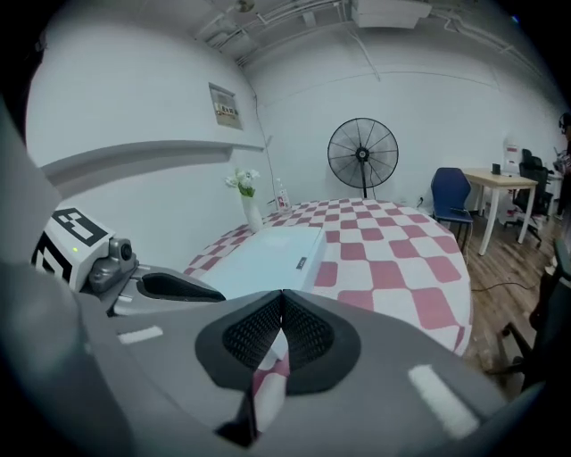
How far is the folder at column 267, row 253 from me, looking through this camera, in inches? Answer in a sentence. Relative to the camera, the folder at column 267, row 253 sits at a depth of 12.4 in.
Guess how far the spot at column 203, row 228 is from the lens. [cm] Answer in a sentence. Seen from the camera, the spot at column 203, row 228 lies at a depth of 110.2 cm.
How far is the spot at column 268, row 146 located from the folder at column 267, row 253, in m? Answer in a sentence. The distance of the spot at column 268, row 146 from the folder at column 267, row 253 is about 2.018 m.
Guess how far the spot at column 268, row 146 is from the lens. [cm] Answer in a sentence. The depth of the spot at column 268, row 146 is 188.0 cm.
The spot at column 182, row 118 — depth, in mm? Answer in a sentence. The z-distance from the camera to the spot at column 182, row 118 is 742 mm.
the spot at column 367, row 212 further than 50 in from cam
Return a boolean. False
